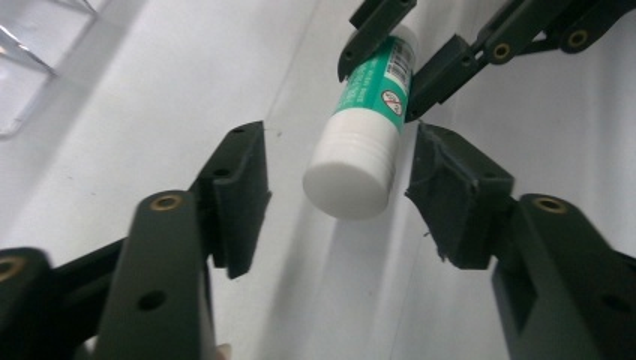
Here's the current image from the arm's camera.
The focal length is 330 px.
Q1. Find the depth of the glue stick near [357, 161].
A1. 8.9 centimeters

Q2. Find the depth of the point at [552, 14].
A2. 10.4 centimeters

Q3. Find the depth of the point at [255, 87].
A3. 17.6 centimeters

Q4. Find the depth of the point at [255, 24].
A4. 18.8 centimeters

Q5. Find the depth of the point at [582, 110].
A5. 17.9 centimeters

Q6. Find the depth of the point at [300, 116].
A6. 17.2 centimeters

